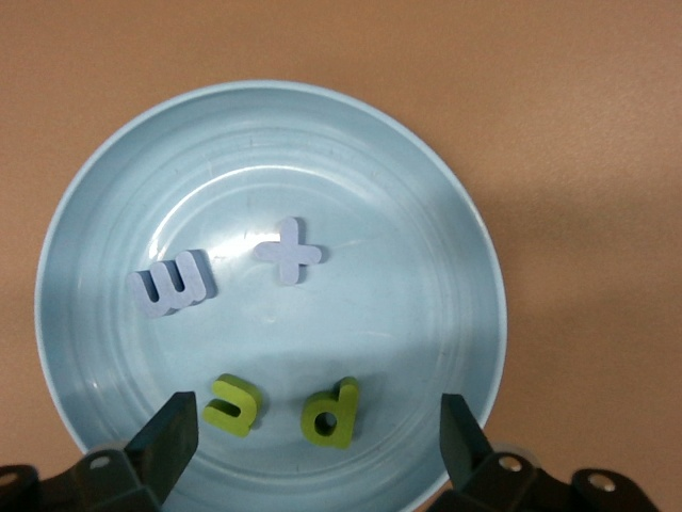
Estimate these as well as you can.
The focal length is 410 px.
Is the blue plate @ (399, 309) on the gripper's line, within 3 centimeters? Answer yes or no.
no
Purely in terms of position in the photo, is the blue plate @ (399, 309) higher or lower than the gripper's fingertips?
In the photo, the blue plate @ (399, 309) appears higher than the gripper's fingertips.
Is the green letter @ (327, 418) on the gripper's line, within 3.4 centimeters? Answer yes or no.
yes
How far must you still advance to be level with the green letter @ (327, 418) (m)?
Around 0.03 meters forward.
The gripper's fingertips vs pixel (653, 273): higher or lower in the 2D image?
In the 2D image, the gripper's fingertips appear lower than pixel (653, 273).
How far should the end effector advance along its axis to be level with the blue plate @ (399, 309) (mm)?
27 millimeters along the approach axis.
